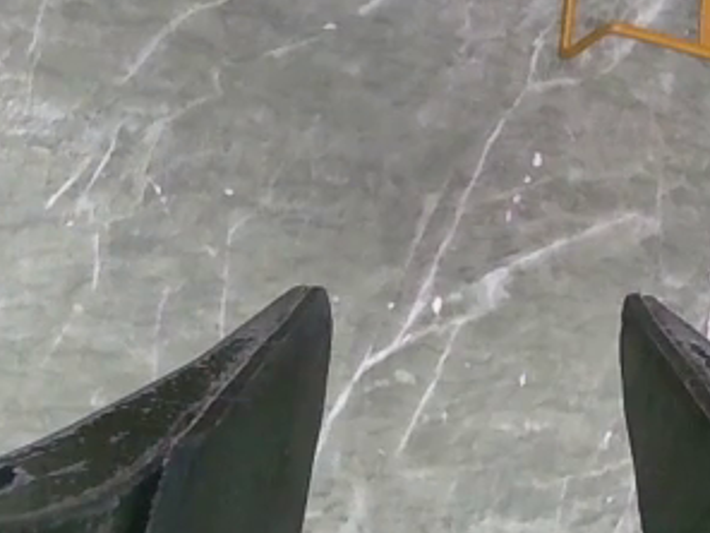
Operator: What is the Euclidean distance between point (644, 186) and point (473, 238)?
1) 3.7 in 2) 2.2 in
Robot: 1
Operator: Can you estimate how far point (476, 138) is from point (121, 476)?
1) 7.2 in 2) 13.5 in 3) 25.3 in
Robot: 2
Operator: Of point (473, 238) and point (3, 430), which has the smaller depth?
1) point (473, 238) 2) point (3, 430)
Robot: 2
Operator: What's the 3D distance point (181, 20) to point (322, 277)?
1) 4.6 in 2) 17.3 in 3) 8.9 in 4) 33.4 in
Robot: 1
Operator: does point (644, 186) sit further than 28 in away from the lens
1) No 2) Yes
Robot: 1
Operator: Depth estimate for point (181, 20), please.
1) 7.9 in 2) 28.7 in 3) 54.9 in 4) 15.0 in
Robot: 4
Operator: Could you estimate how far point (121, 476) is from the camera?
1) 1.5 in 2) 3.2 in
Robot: 2
